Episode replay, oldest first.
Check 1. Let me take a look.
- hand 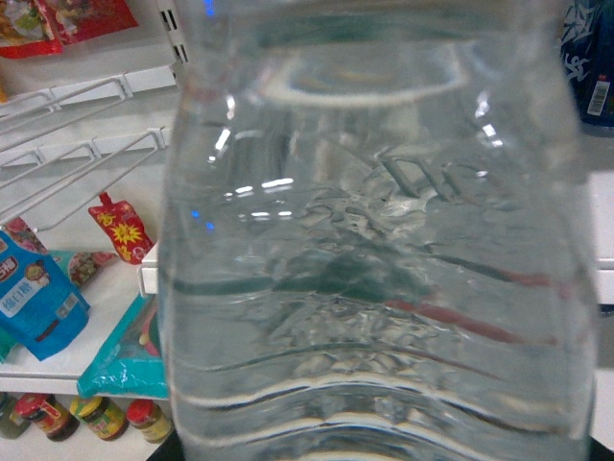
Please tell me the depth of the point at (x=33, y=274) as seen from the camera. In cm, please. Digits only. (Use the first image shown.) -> 65.3
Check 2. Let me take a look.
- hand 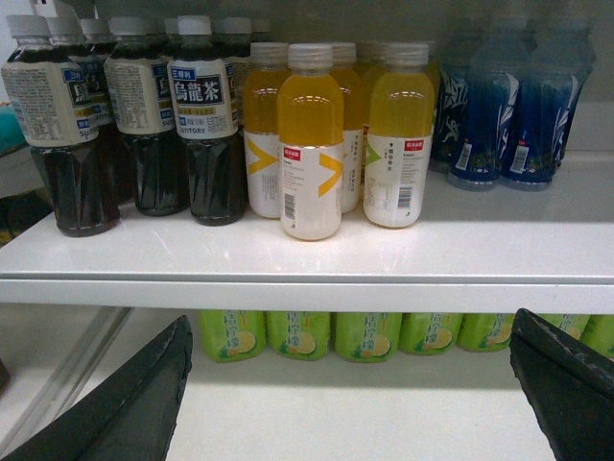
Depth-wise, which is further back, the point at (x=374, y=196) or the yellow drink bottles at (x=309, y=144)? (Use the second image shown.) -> point at (x=374, y=196)
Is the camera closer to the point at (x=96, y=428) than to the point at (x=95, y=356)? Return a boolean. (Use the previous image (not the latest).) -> false
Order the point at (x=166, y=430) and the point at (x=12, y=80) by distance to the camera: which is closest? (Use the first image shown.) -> point at (x=12, y=80)
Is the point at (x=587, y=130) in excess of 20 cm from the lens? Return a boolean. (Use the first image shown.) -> true
